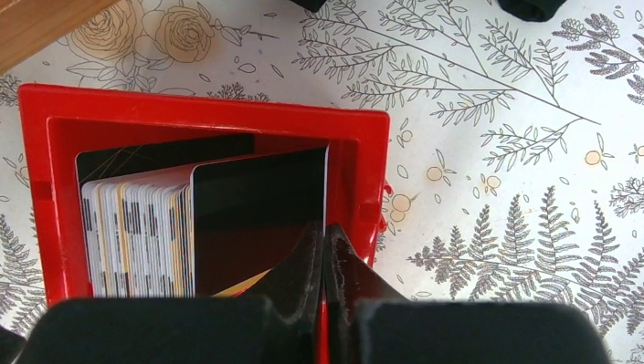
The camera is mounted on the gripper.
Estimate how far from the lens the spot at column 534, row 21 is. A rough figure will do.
~19 centimetres

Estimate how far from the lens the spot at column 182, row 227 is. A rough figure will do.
~15 centimetres

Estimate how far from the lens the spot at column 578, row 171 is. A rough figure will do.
~22 centimetres

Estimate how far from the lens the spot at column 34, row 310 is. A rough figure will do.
~23 centimetres

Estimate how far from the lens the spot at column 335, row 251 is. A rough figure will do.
~11 centimetres

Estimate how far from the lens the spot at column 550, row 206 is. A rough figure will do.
~22 centimetres

